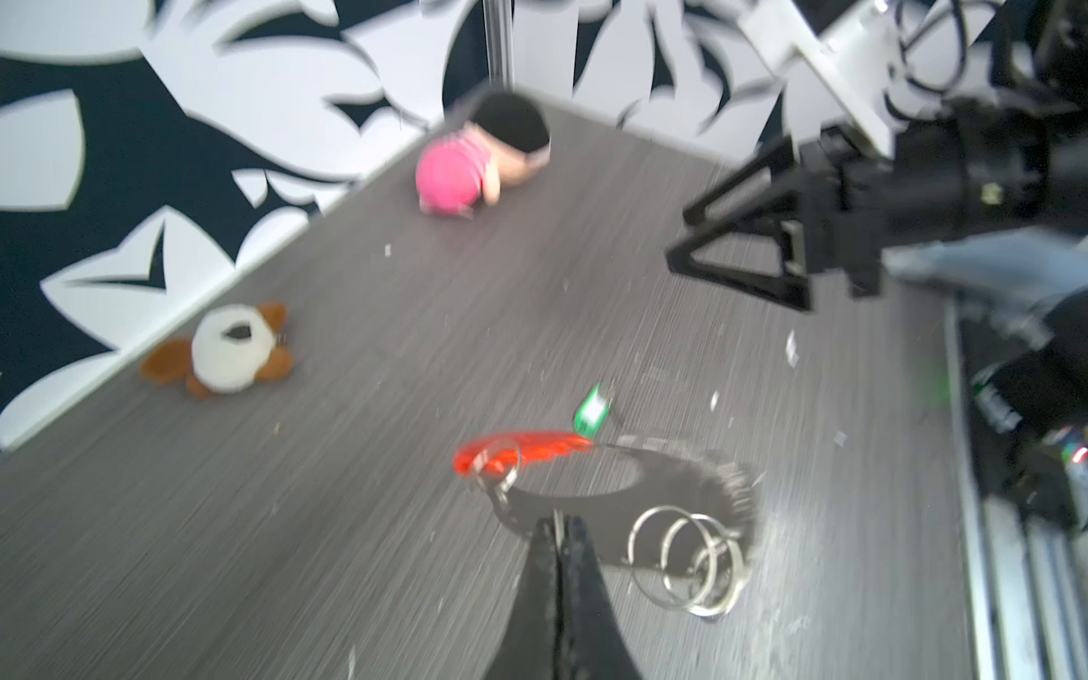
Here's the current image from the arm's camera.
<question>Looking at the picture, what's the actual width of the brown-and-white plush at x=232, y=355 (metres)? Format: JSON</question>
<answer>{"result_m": 0.074}</answer>
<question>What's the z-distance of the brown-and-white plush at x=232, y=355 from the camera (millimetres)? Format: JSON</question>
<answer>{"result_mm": 329}</answer>
